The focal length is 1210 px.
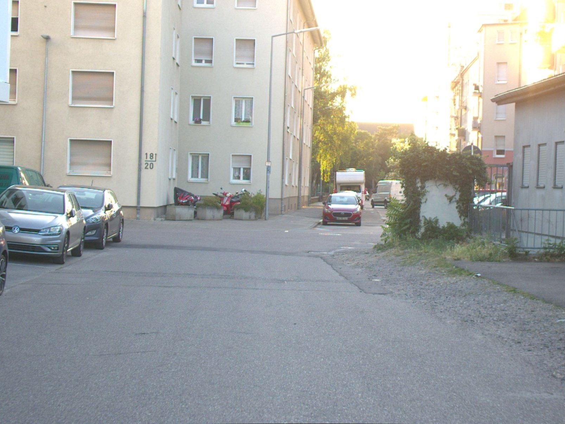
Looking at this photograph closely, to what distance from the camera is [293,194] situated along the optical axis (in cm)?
6610

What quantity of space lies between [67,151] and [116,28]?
5.32 metres

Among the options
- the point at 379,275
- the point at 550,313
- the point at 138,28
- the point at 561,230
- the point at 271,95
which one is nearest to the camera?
the point at 550,313

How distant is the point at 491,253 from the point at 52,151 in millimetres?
28288

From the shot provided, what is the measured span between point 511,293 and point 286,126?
1888 inches

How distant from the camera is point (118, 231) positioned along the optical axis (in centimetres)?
3011

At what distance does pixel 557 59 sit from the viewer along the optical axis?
7260 centimetres

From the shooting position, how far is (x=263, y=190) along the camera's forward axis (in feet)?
215

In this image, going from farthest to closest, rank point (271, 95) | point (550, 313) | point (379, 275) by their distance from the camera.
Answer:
point (271, 95) → point (379, 275) → point (550, 313)

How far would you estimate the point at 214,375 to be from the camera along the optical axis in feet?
33.5

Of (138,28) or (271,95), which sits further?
(271,95)

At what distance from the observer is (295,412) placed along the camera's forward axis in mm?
8440

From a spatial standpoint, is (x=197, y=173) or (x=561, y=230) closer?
(x=561, y=230)

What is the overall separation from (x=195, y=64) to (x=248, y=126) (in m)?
4.40

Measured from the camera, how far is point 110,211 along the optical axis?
2956 centimetres

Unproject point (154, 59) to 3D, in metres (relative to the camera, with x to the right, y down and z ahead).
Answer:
(-5.18, -6.10, 48.91)

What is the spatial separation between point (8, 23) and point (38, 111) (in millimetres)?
18408

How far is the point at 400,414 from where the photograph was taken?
8397 millimetres

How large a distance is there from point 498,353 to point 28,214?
14055mm

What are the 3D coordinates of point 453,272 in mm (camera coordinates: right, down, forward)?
(3151, 1110, 22256)

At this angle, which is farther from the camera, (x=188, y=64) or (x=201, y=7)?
(x=201, y=7)

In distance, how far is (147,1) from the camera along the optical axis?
4889cm

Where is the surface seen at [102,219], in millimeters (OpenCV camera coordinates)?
(-4352, 171, 29295)
